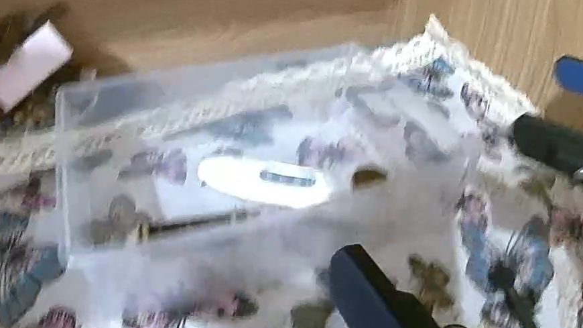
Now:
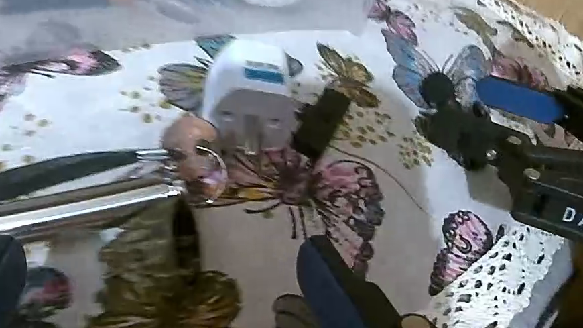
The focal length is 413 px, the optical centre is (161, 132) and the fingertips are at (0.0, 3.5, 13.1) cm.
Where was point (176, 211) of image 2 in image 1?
out of view
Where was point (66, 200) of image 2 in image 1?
out of view
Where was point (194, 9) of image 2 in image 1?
[310, 241]
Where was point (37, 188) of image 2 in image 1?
out of view
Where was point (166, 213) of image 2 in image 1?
out of view
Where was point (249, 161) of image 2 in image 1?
out of view
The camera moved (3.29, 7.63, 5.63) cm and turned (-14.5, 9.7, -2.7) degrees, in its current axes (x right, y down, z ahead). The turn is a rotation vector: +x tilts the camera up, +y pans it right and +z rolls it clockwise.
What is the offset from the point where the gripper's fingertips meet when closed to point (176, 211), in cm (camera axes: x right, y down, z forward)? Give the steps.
Same point in image 1: out of view, so can't triangulate
Depth by eye ≈ 13.8 cm
Right of the camera = (x − centre x) × depth / focal length = (176 − 161) × 13.8 / 413 = 0.5 cm
Down from the camera = (y − centre y) × depth / focal length = (211 − 132) × 13.8 / 413 = 2.6 cm
From the fingertips = (right, down, depth) − fingertips = (0.5, 2.6, 13.8) − (0.0, 3.5, 13.1) = (0.5, -0.9, 0.7) cm
Would closing now pinch that exact spot? maybe
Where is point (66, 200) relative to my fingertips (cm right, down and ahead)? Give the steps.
Same point in image 1: out of view, so can't triangulate
Depth by eye ≈ 13.7 cm
Right of the camera = (x − centre x) × depth / focal length = (66 − 161) × 13.7 / 413 = -3.2 cm
Down from the camera = (y − centre y) × depth / focal length = (200 − 132) × 13.7 / 413 = 2.3 cm
From the fingertips = (right, down, depth) − fingertips = (-3.2, 2.3, 13.7) − (0.0, 3.5, 13.1) = (-3.2, -1.2, 0.6) cm
Would closing now pinch that exact spot? maybe
